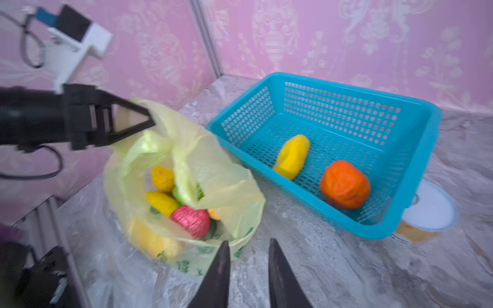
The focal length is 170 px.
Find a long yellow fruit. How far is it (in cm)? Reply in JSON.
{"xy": [293, 153], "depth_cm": 34.8}
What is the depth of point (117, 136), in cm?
22.9
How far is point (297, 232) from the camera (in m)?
0.304
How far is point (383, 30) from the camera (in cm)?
40.0
